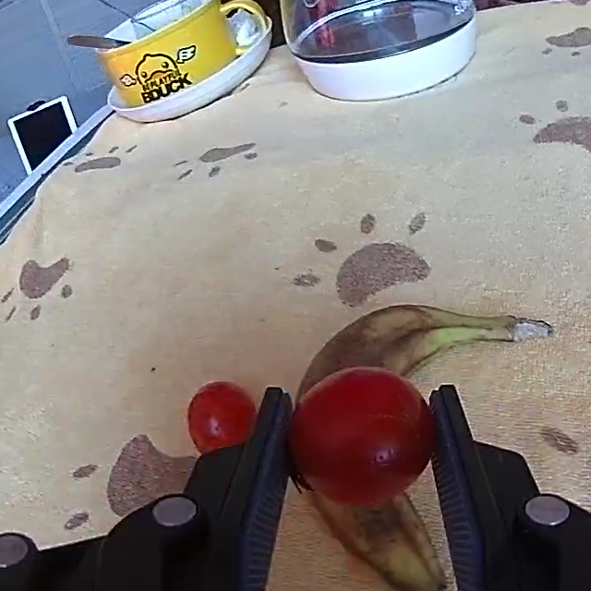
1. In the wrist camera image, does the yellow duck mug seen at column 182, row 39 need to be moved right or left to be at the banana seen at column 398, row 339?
right
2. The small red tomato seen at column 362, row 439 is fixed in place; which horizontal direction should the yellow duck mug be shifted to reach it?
right
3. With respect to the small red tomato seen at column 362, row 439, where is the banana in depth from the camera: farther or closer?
farther
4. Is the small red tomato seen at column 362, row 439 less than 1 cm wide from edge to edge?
no
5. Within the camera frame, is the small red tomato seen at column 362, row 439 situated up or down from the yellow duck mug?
down
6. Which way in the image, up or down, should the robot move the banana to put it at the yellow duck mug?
up
